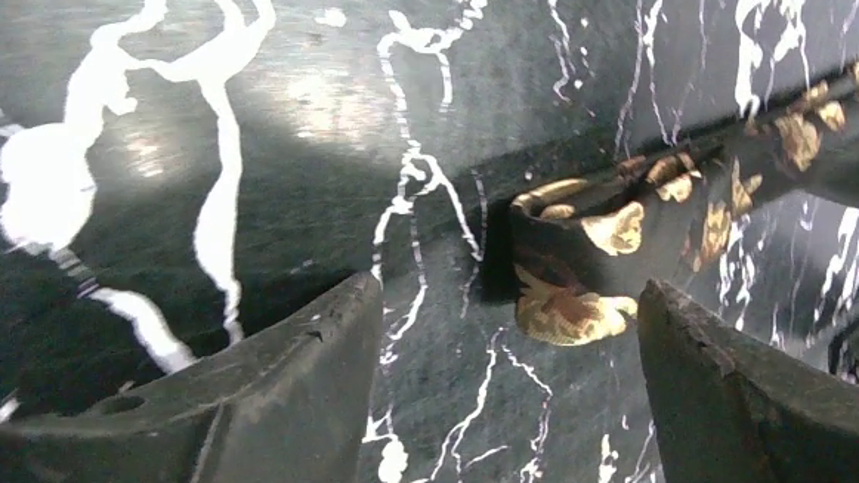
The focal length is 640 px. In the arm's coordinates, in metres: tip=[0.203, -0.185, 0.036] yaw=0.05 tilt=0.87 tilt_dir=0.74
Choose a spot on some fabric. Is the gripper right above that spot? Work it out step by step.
Fabric: at (627, 225)
Going straight down, the gripper lands at: (446, 256)
Gap right in the image ~ 0.032 m
Gap up in the image ~ 0.010 m
Image right, in the arm's axes = (cos(yaw), sin(yaw)) = (cos(0.05), sin(0.05)) = (0.999, 0.050)
Image up, in the arm's axes = (-sin(yaw), cos(yaw)) = (-0.050, 0.999)
Move = gap right * image right + gap up * image up = 0.032 * (0.999, 0.050) + 0.010 * (-0.050, 0.999) = (0.031, 0.012) m
Goal = tip + move = (0.203, -0.185) + (0.031, 0.012) = (0.234, -0.173) m
Distance to move = sqrt(0.031**2 + 0.012**2) = 0.033 m
Lined up (within 0.02 m)? 0.033 >= 0.02, so no
